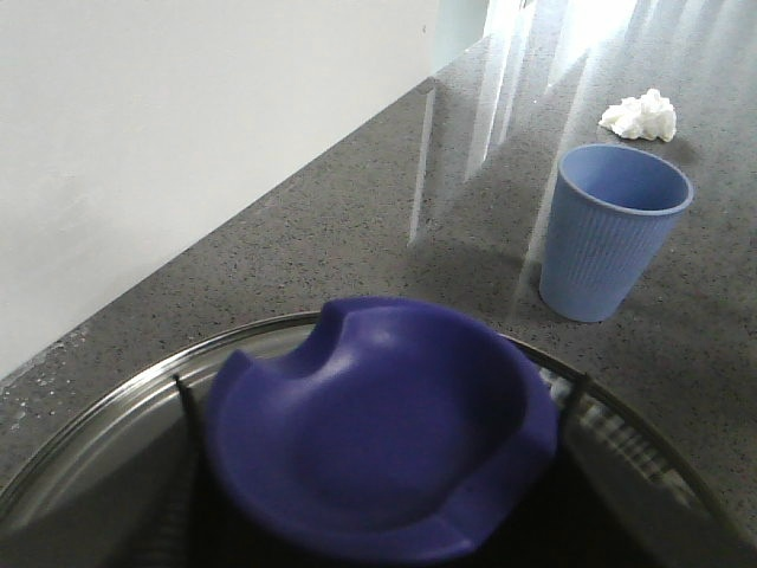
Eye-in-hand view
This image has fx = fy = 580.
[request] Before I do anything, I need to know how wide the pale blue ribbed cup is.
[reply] Around 2.8 inches.
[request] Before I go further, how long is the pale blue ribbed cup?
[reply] Around 4.8 inches.
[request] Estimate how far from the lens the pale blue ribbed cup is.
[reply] Around 15.9 inches.
